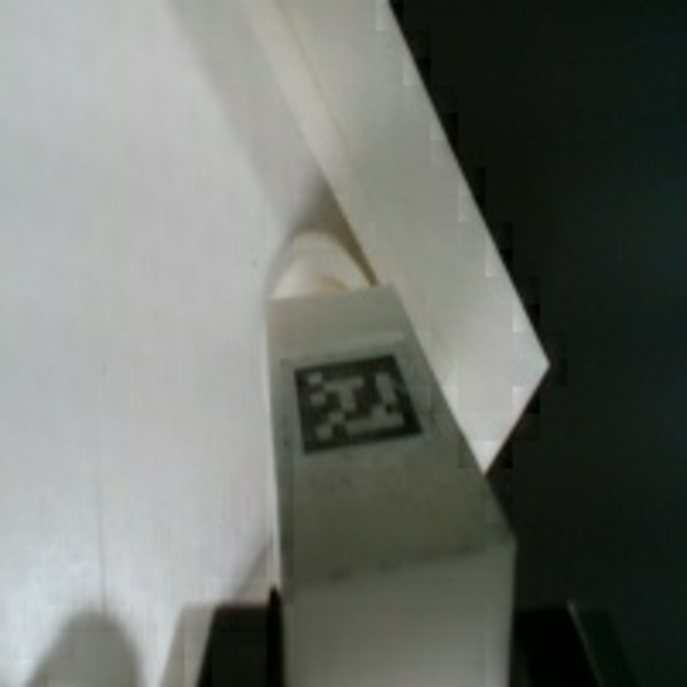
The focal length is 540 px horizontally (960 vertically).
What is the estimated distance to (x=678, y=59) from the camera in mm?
171

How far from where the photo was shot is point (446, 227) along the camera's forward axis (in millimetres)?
140

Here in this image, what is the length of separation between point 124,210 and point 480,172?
0.346ft

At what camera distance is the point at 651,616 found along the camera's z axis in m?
0.195

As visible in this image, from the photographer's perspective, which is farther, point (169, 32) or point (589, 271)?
point (589, 271)

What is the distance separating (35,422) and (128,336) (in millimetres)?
30

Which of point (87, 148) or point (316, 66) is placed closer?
point (316, 66)

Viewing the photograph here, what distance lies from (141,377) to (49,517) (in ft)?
0.119

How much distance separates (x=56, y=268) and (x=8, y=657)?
0.070 metres

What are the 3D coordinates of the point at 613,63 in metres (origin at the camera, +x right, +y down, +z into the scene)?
(0.085, -0.049, 0.169)

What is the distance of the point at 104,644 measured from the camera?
0.169m

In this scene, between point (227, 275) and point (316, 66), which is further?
point (227, 275)

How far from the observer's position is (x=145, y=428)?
0.162m

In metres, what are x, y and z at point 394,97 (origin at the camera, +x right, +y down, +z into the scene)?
(0.013, -0.034, 0.134)

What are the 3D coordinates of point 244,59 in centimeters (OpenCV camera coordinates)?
(-2.8, -4.5, 15.3)

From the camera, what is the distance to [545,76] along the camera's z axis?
0.546 feet

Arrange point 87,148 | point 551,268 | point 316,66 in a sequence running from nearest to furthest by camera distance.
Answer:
point 316,66 < point 87,148 < point 551,268

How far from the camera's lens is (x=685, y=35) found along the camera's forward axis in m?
0.170

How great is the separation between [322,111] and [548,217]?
3.21 inches

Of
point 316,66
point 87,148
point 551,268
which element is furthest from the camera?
point 551,268

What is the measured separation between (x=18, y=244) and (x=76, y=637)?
0.225 feet

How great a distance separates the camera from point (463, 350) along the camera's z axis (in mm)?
145

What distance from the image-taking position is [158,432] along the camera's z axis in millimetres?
163
